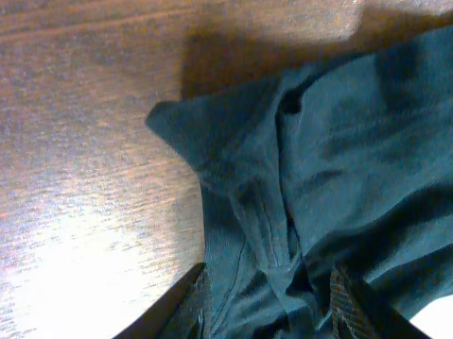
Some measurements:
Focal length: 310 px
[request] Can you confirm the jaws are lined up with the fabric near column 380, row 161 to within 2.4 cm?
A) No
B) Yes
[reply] A
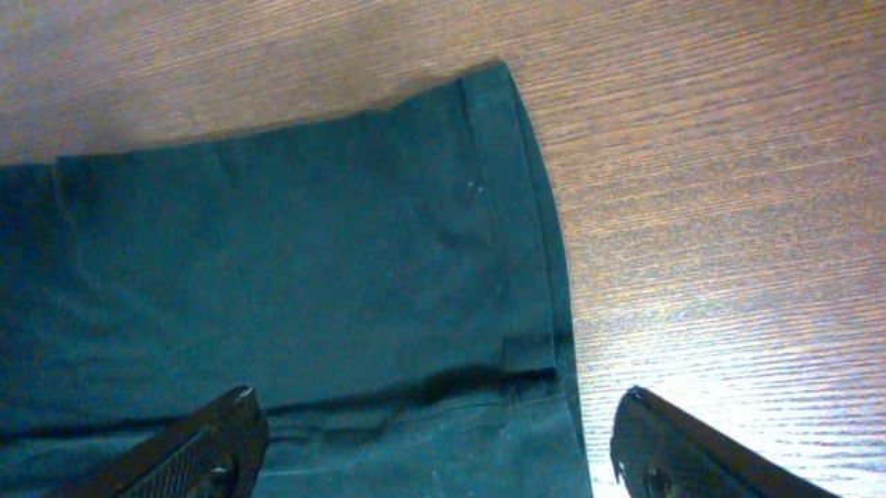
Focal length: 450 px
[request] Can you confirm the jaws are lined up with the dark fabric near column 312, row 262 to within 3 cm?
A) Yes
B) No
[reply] B
